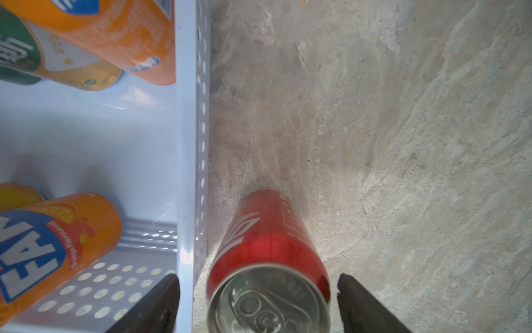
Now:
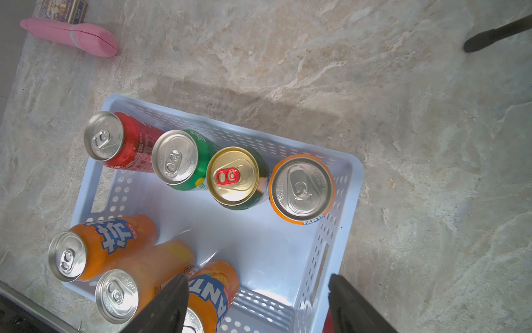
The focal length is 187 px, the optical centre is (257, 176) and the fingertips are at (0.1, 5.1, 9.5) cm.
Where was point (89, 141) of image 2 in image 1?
out of view
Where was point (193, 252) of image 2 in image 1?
[42, 194]
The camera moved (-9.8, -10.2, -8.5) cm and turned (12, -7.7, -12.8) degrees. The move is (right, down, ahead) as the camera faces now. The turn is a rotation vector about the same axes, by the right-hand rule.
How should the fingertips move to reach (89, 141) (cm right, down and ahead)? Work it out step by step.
Match in image 1: out of view, so can't triangulate
Depth ≈ 22.4 cm
Right of the camera ≈ -20.1 cm
Down from the camera ≈ -4.0 cm
Offset = (right, down, depth) − fingertips = (-20.1, -4.0, 22.4) − (0.1, 5.1, 9.5) = (-20.2, -9.1, 12.9) cm
Between the fingers? no
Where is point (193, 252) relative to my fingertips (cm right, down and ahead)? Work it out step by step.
Match in image 1: (42, 194)
Lens distortion: small
Without the rotation = (42, 194) rotated by (-12, 7.7, 12.8) degrees = (87, 189)
Disparity in x = 87 − 193 = -106 px
Pixels from centre = 87 − 257 = -170 px
Depth = (focal length × move right − pixels from centre × move ahead) / disparity = (187 × (-9.8) − (-170) × (-8.5)) / (-106) = (-1832.6 − 1445) / (-106) = -3277.6 / (-106) = 30.9 cm
Right of the camera ≈ -10.5 cm
Down from the camera ≈ 11.7 cm
Offset = (right, down, depth) − fingertips = (-10.5, 11.7, 30.9) − (0.1, 5.1, 9.5) = (-10.6, 6.6, 21.4) cm
Between the fingers? no
